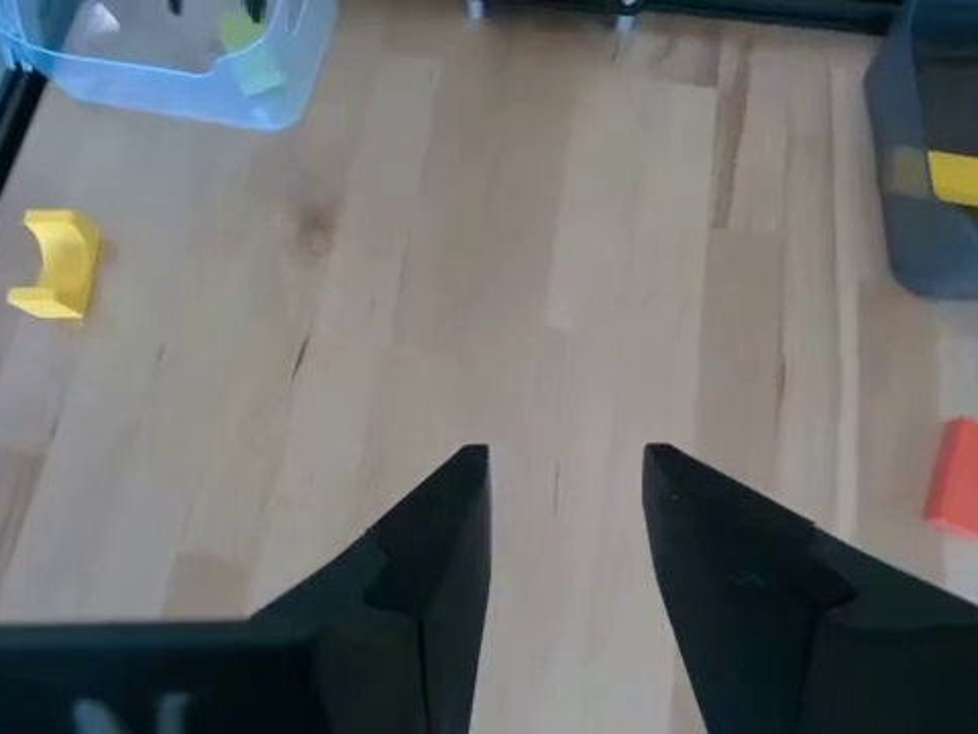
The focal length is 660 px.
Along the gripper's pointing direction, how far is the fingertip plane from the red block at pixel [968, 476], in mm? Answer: 218
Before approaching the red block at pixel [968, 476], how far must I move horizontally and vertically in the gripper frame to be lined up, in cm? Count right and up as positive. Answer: 23.8, -12.7
